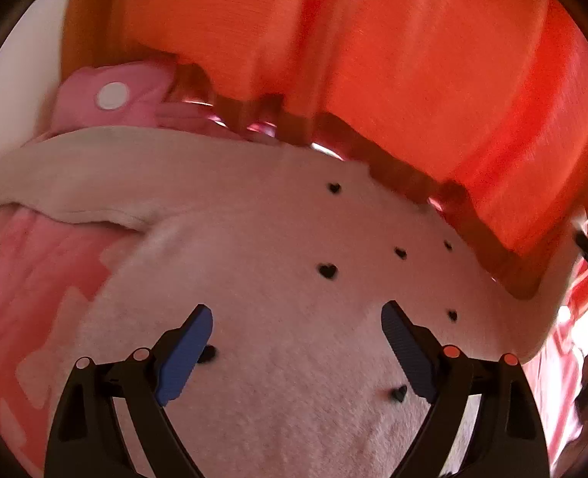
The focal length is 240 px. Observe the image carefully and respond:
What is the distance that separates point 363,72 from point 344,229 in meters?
0.21

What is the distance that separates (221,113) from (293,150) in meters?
0.12

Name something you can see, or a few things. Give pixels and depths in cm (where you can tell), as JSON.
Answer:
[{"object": "cream sweater", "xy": [265, 235], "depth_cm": 23.4}, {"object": "orange curtain", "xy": [372, 66], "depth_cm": 22.7}, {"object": "pink blanket", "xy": [31, 281]}, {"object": "white wall", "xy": [23, 85]}, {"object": "pink cushion", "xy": [116, 100], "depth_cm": 20.7}]

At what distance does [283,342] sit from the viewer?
17.0 centimetres

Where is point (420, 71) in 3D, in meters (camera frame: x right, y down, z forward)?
(0.157, -0.210, 0.211)

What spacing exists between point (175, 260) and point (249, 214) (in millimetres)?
93

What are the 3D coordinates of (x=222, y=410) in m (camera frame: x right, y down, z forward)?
(-0.047, 0.112, 0.121)

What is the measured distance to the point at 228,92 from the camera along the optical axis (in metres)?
0.27

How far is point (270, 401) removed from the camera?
135mm

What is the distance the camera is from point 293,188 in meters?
0.30

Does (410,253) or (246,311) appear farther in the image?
(410,253)

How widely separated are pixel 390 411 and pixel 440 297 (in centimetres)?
17.8

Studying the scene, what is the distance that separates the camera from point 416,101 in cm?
24.3

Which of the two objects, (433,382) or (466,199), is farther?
(466,199)

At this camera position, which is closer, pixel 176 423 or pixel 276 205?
pixel 176 423

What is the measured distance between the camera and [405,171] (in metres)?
0.33

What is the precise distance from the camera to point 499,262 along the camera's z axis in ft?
1.14

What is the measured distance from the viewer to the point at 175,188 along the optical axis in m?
0.23
